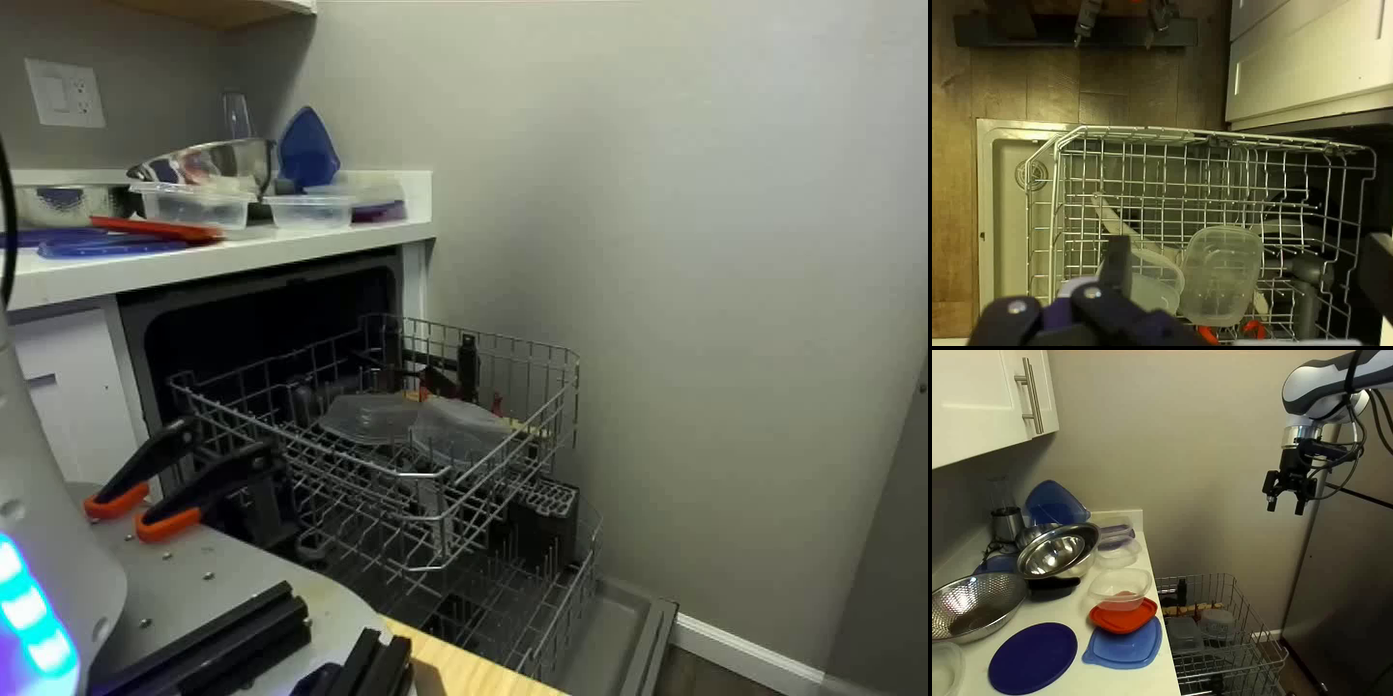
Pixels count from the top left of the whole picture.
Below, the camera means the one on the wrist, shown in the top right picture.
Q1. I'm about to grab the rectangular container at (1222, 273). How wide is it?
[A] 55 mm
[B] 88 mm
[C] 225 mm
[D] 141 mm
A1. [D] 141 mm

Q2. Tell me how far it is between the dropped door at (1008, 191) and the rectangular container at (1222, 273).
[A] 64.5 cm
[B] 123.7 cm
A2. [A] 64.5 cm

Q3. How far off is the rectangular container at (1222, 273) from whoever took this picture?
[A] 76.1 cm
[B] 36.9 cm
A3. [A] 76.1 cm

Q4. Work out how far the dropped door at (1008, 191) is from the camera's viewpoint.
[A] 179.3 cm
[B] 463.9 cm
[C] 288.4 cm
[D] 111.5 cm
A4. [D] 111.5 cm

